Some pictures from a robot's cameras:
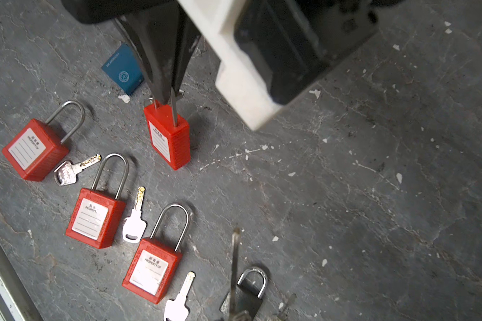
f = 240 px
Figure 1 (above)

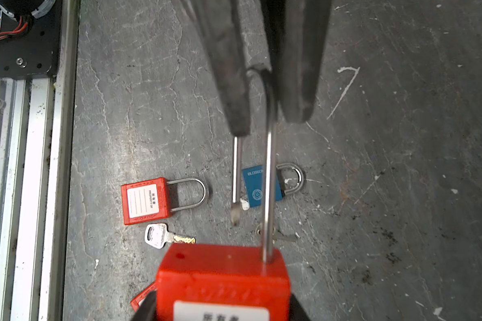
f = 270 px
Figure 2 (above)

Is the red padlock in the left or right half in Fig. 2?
left
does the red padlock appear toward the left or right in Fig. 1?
left
